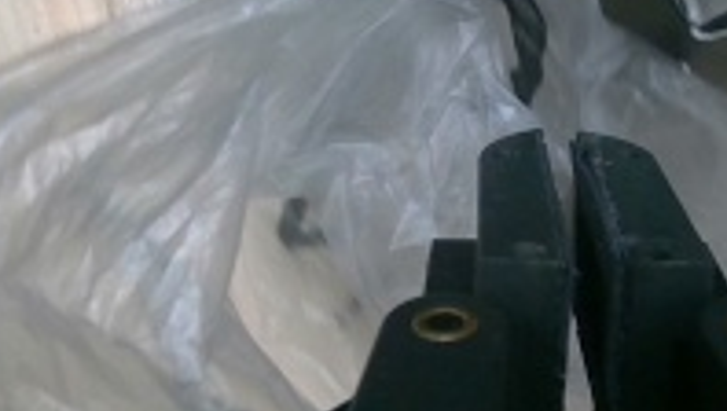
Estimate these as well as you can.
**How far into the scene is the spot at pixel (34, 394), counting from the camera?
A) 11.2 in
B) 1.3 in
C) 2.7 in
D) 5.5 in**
D)

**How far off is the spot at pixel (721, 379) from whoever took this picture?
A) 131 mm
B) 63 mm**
B)

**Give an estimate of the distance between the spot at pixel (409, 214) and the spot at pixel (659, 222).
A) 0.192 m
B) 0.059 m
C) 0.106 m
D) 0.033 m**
B)

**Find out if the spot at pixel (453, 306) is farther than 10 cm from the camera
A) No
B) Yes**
A)

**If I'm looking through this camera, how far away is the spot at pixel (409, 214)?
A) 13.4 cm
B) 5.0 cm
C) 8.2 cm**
A)

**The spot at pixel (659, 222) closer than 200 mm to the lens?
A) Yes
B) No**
A)

